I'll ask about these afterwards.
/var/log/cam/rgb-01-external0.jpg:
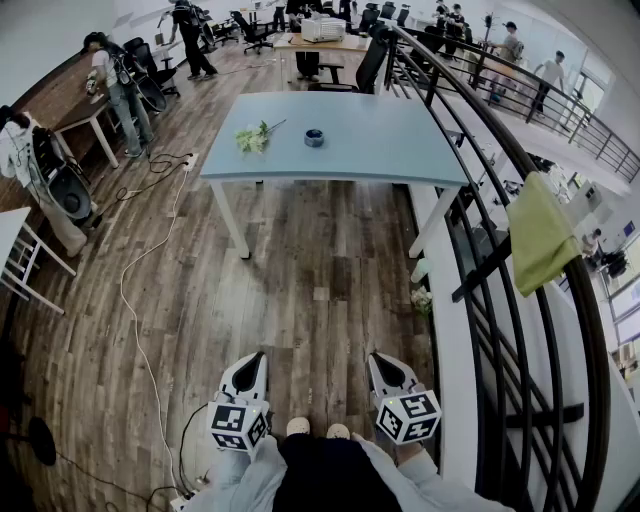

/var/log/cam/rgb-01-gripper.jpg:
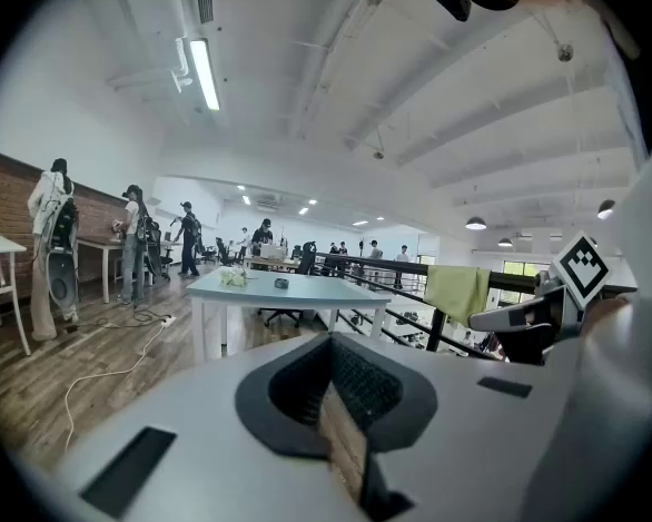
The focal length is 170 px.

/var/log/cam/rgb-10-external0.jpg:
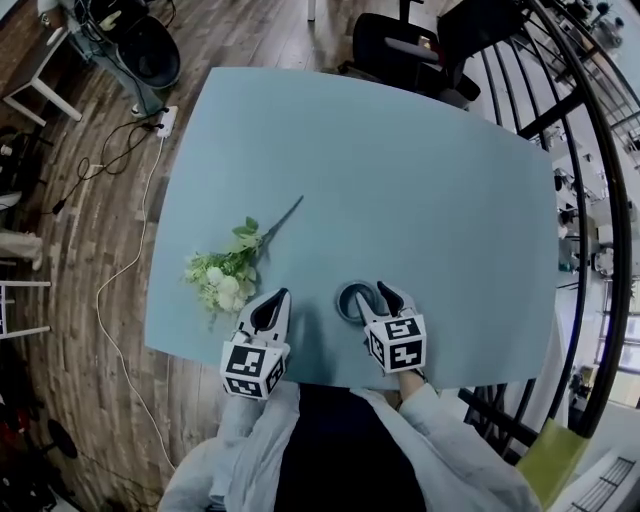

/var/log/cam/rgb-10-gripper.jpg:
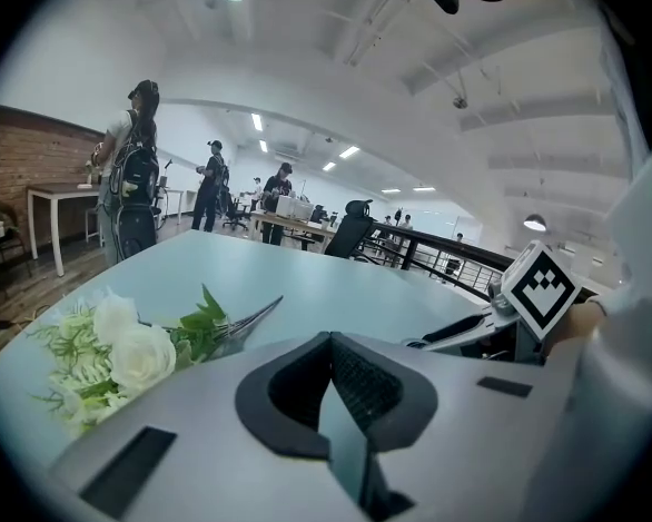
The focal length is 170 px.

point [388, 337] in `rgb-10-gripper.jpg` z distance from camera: 0.28 metres
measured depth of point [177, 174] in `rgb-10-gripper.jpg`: 2.76 metres
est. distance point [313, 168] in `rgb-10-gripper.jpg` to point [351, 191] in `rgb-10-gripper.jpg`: 1.46 metres
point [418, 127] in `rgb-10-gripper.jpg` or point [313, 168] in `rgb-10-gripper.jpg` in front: Point [418, 127] in `rgb-10-gripper.jpg`
